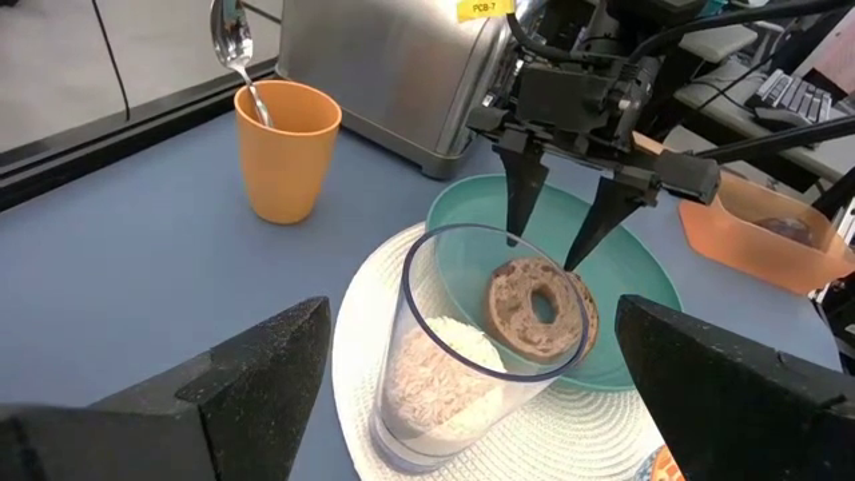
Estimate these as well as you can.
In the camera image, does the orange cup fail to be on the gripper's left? no
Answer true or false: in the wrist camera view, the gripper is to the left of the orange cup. false
